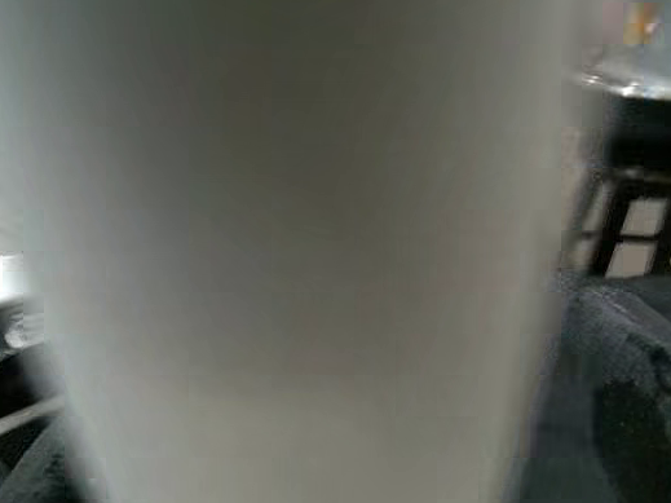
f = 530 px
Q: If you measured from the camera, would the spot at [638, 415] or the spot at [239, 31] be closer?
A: The spot at [239, 31], by the look of it.
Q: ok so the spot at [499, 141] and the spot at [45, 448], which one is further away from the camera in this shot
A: The spot at [45, 448] is deeper.
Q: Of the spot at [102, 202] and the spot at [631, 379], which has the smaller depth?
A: That's the spot at [102, 202].
